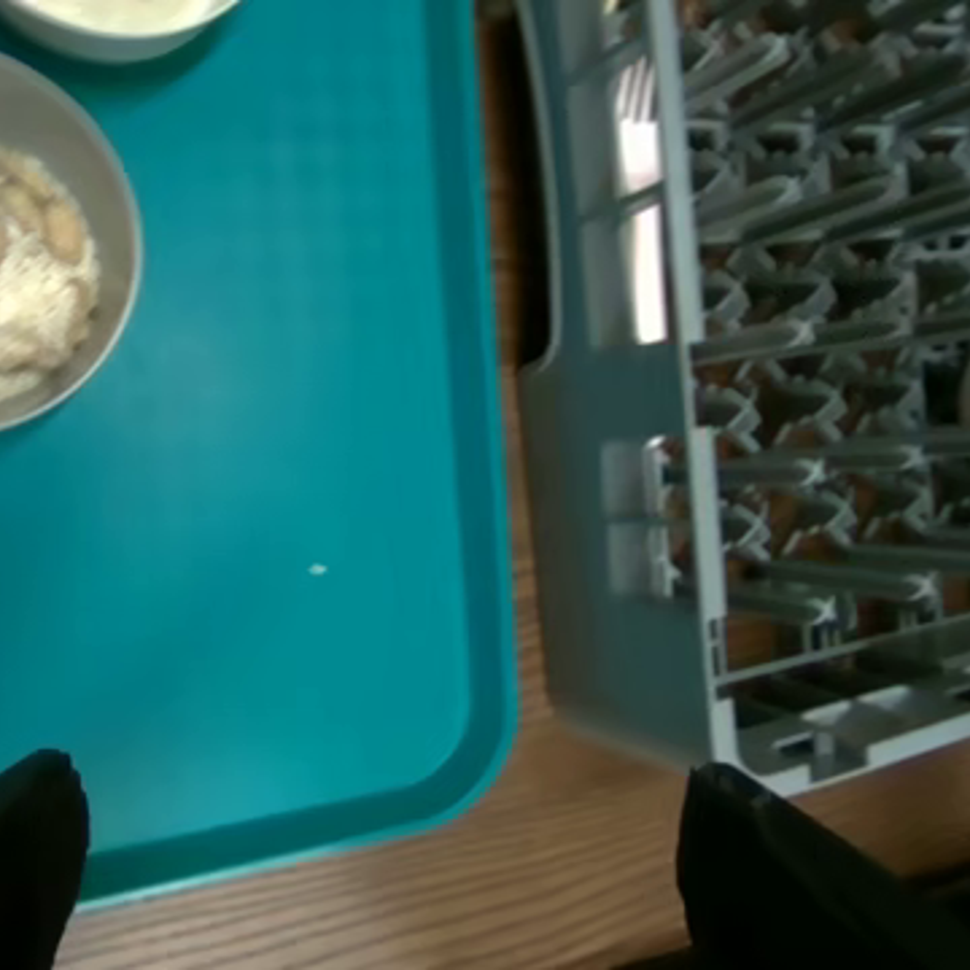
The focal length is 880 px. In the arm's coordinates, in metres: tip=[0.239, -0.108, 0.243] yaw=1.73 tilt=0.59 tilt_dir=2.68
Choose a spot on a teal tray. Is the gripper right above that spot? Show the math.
Teal tray: pixel (171, 583)
Where the gripper would land: (136, 582)
Offset right in the image ~ 0.013 m
Offset up in the image ~ 0.000 m
Image right, in the arm's axes = (cos(yaw), sin(yaw)) = (cos(1.73), sin(1.73)) = (-0.159, 0.987)
Image up, in the arm's axes = (-sin(yaw), cos(yaw)) = (-0.987, -0.159)
Move = offset right * image right + offset up * image up = 0.013 * (-0.159, 0.987) + 0.000 * (-0.987, -0.159) = (-0.002, 0.013) m
Goal = tip + move = (0.239, -0.108) + (-0.002, 0.013) = (0.237, -0.095) m
Distance to move = sqrt((-0.002)**2 + 0.013**2) = 0.013 m
Lined up (within 0.02 m)? 0.013 < 0.02, so yes
